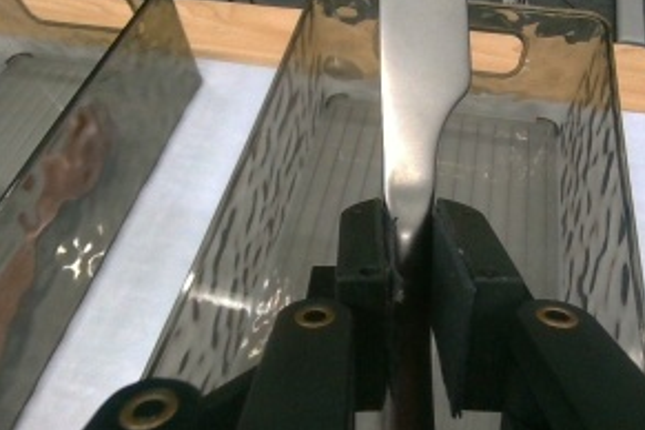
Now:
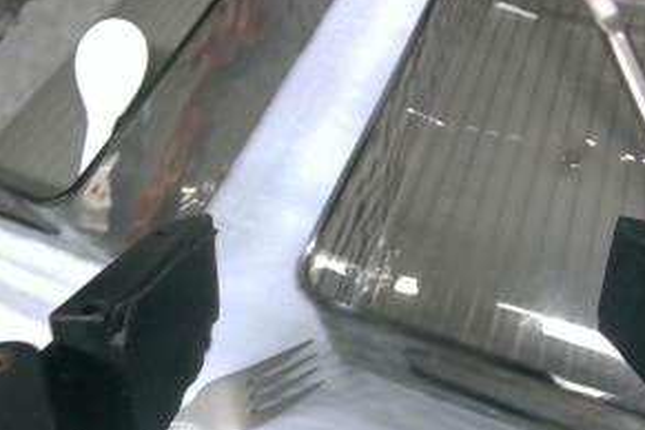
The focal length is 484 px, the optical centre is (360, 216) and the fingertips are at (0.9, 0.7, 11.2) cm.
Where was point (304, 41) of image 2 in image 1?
[149, 170]
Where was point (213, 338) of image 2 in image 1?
out of view
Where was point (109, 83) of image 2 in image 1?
out of view
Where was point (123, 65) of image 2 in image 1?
out of view
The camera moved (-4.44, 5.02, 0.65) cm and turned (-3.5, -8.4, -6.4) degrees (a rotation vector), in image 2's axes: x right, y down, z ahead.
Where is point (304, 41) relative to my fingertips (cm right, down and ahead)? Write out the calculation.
Same point in image 1: (149, 170)
Lens distortion: small
Without the rotation = (149, 170) rotated by (3.5, 8.4, 6.4) degrees = (235, 125)
Disparity in y = 125 - 41 = 84 px
Pixels from centre = 125 - 216 = -91 px
Depth = (focal length * move down - pixels from centre * move ahead) / disparity = (484 * 5.02 - (-91) * 0.65) / 84 = (2429.68 - (-59.15)) / 84 = 2488.83 / 84 = 29.6 cm
Right of the camera = (x - centre x) * depth / focal length = (304 - 360) * 29.6 / 484 = -3.4 cm
Down from the camera = (y - centre y) * depth / focal length = (41 - 216) * 29.6 / 484 = -10.7 cm
Offset = (right, down, depth) - fingertips = (-3.4, -10.7, 29.6) - (0.9, 0.7, 11.2) = (-4.3, -11.4, 18.4) cm
Between the fingers? no
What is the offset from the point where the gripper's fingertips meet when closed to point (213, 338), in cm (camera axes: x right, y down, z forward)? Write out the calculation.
Same point in image 1: out of view, so can't triangulate
Depth: about 20.9 cm
Right of the camera = (x - centre x) * depth / focal length = (213 - 360) * 20.9 / 484 = -6.3 cm
Down from the camera = (y - centre y) * depth / focal length = (338 - 216) * 20.9 / 484 = 5.3 cm
Offset = (right, down, depth) - fingertips = (-6.3, 5.3, 20.9) - (0.9, 0.7, 11.2) = (-7.2, 4.6, 9.7) cm
Between the fingers? no
